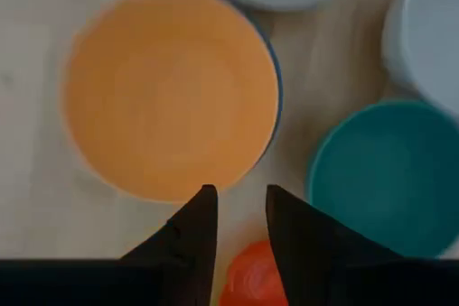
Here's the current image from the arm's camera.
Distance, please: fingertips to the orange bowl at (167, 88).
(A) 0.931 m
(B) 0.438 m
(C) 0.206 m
(C) 0.206 m
